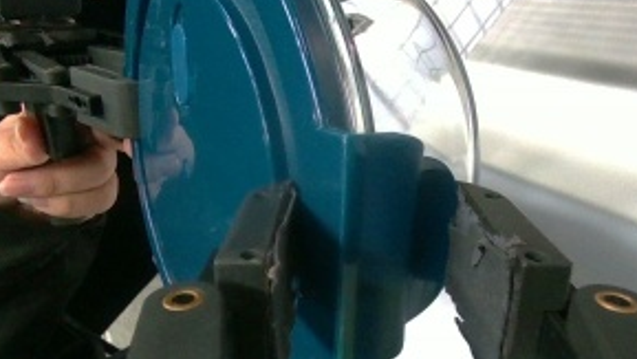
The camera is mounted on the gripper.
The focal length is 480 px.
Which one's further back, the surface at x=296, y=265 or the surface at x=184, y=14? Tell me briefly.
The surface at x=184, y=14 is the farther one.

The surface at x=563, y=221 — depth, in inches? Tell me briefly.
That's 11.2 inches.

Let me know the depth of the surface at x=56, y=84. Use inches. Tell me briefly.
Its depth is about 8.1 inches.

